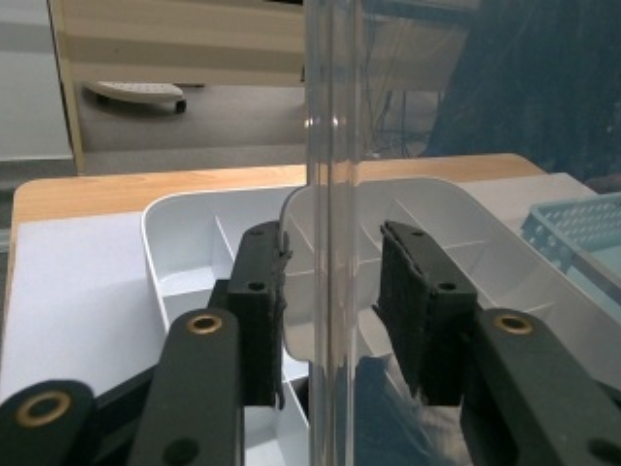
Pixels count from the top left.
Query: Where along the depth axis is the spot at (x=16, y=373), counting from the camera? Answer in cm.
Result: 26.2
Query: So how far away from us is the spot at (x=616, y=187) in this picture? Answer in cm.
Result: 17.5
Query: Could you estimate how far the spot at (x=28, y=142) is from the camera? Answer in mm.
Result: 1250
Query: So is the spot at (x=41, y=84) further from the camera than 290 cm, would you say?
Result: no
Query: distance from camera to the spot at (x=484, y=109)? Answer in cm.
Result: 16.5
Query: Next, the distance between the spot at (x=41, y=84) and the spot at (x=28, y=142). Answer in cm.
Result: 19.7
